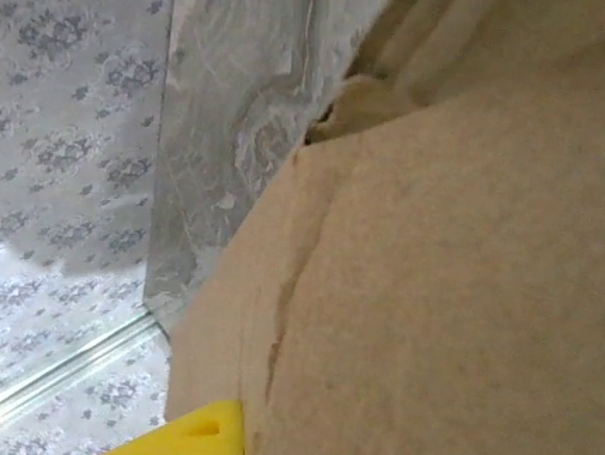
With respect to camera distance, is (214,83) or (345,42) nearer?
(345,42)

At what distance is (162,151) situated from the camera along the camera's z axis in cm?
52.3

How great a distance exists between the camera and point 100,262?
60.6cm

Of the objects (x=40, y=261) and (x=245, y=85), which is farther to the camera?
(x=40, y=261)

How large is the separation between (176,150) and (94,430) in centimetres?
40.3

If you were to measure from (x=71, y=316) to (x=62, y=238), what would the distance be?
163 mm

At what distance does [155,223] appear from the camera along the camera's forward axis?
2.012 feet

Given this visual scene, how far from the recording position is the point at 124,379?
2.394 feet

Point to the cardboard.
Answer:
(469, 330)

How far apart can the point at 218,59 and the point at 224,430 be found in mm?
357

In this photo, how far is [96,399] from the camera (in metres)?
0.70

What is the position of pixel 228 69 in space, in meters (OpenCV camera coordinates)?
(-0.054, -0.115, 0.395)

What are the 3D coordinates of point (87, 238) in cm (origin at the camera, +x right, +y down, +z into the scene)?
(-22.4, 1.2, 55.4)

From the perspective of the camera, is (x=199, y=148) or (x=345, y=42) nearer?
(x=345, y=42)

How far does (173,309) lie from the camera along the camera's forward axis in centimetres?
68.6

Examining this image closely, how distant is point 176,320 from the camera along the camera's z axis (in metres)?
0.70

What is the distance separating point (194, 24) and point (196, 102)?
0.216 feet

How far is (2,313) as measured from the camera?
54.3 centimetres
